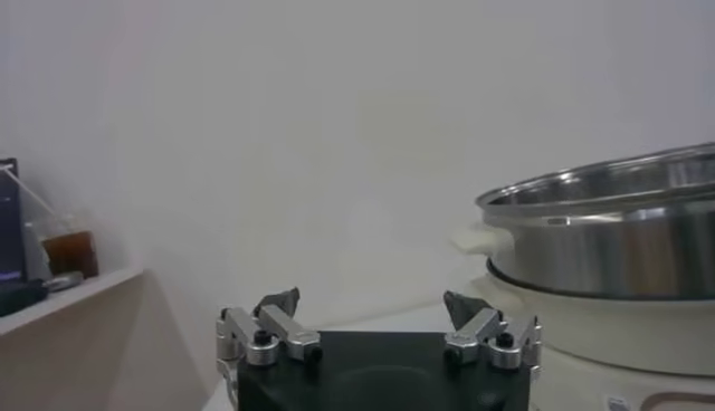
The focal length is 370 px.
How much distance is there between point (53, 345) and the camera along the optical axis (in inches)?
28.80

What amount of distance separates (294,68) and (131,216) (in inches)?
16.84

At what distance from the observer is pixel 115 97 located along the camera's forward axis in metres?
0.691

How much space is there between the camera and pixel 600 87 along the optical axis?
66.6cm

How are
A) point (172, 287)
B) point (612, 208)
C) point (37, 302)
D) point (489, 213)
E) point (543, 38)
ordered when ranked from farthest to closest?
point (172, 287) > point (543, 38) > point (37, 302) > point (489, 213) > point (612, 208)

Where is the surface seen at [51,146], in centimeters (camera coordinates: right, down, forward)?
(-59.6, -11.7, 70.5)

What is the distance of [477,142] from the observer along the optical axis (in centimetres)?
68.7

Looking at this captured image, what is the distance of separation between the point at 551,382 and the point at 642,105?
0.585m

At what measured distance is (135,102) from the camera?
692mm

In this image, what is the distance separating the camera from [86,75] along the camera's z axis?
688 mm

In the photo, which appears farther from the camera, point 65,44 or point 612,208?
point 65,44

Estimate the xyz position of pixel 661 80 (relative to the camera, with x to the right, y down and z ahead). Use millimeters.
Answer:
(548, -228, 659)

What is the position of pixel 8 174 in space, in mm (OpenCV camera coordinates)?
(-663, -61, 688)

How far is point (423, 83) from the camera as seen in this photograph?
0.678 meters

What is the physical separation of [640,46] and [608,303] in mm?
613

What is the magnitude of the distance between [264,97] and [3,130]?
0.512 meters

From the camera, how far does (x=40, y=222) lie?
0.645 meters

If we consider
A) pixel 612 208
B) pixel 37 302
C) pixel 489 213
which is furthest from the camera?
pixel 37 302

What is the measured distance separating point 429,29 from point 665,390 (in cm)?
61.6

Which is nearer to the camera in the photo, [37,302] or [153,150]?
[37,302]

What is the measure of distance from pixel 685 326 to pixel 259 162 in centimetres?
63.3

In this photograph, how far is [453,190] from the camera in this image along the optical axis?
27.54 inches

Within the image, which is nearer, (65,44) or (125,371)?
(65,44)
